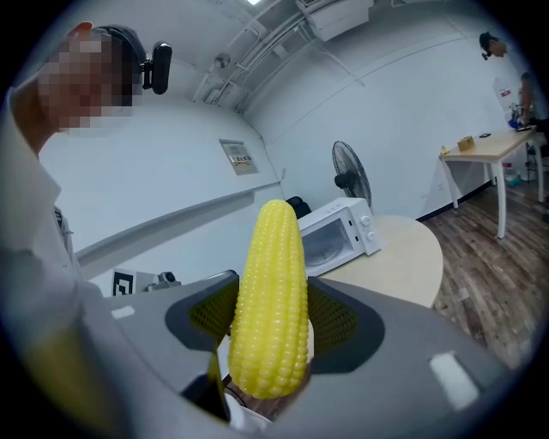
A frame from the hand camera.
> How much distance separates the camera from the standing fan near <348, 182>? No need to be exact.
121 centimeters
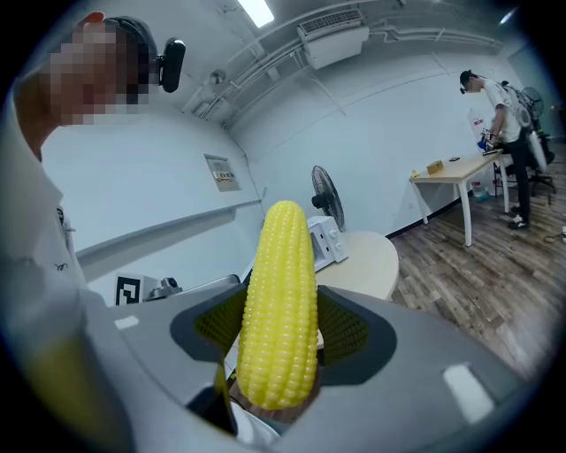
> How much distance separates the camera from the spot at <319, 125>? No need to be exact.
173 centimeters
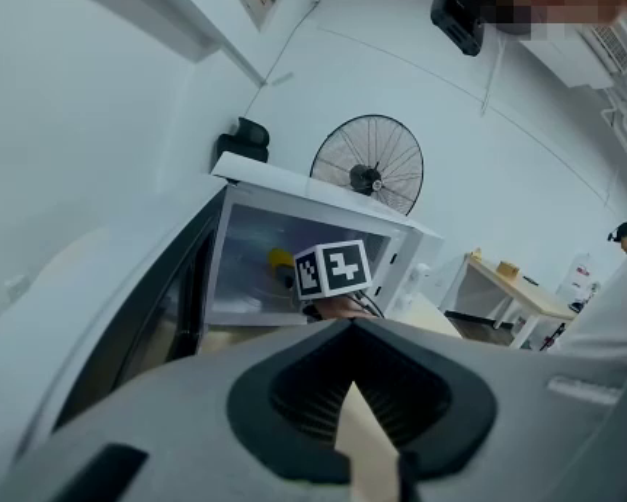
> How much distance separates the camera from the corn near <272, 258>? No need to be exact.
50 centimeters
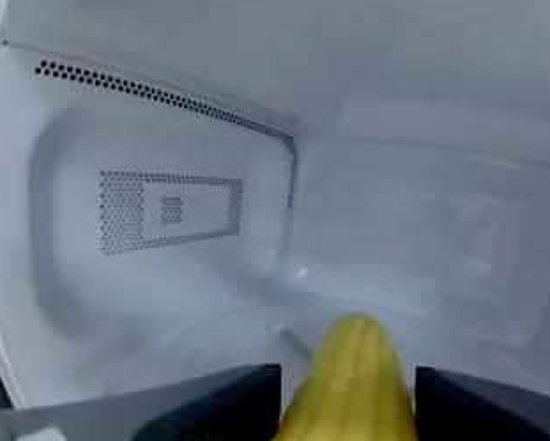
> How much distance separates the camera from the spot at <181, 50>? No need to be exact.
15 centimeters
